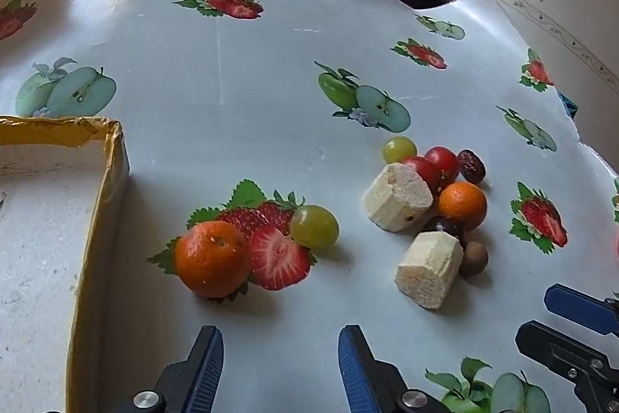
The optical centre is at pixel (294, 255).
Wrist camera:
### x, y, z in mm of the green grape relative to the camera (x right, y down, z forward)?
(18, -11, 176)

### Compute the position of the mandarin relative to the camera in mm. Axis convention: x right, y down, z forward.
(-28, 4, 142)

